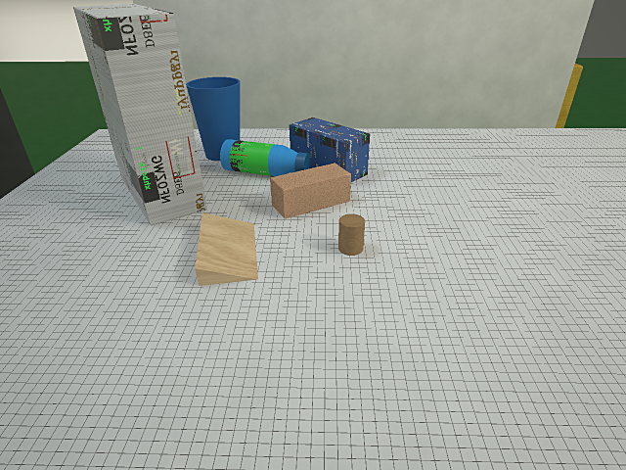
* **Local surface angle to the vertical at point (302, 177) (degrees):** 90
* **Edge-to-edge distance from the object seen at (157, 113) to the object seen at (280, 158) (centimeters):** 6
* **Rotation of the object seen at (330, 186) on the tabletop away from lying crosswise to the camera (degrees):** 28
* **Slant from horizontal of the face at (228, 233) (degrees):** 20
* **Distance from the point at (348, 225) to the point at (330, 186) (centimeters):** 10
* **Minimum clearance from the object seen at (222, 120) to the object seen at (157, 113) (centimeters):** 5
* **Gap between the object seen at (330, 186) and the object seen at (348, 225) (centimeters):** 8
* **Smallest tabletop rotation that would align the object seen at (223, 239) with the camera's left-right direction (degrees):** 81
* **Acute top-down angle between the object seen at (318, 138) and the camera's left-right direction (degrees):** 45
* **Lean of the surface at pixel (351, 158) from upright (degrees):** 0
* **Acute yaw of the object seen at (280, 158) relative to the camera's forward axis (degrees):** 72
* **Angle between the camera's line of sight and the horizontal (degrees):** 33
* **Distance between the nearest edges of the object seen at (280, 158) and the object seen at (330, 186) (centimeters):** 4
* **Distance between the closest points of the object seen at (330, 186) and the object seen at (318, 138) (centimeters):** 2
